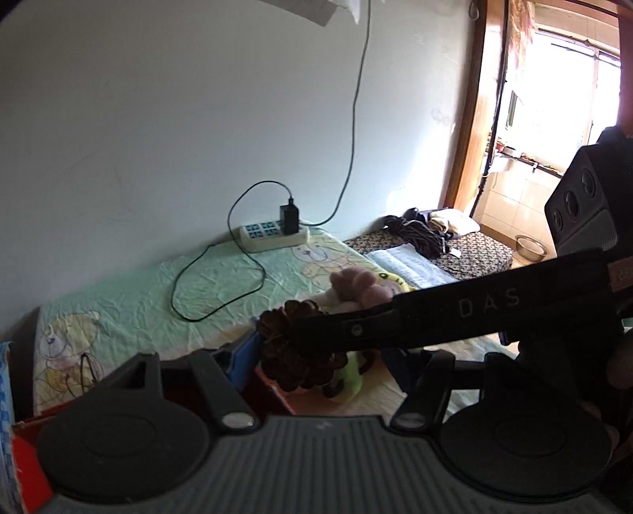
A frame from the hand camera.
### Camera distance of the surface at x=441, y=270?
92.6 cm

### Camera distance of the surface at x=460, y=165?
131.8 cm

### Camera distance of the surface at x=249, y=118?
60.5 cm

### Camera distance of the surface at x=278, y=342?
13.2 cm

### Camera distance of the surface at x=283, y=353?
12.8 cm

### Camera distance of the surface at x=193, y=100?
49.8 cm

